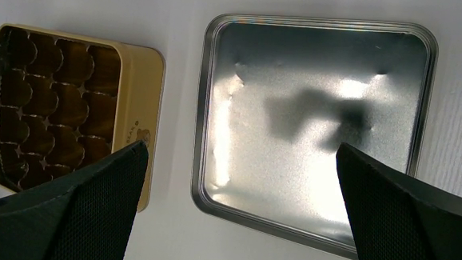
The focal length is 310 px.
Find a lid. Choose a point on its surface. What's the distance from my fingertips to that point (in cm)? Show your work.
Where the fingertips would meet: pixel (240, 149), depth ≈ 14.9 cm
Lid: pixel (309, 120), depth ≈ 26.2 cm
Forward = object depth - fingertip depth = 26.2 - 14.9 = 11.3 cm
Right of the fingertips ≈ 5.6 cm
Down from the fingertips ≈ -1.1 cm
Total distance = √(forward² + right² + down²) = √(11.3² + 5.6² + (-1.1)²) = 12.7 cm
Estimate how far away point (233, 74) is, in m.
0.286
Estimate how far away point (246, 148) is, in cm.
28.7
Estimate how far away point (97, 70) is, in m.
0.288
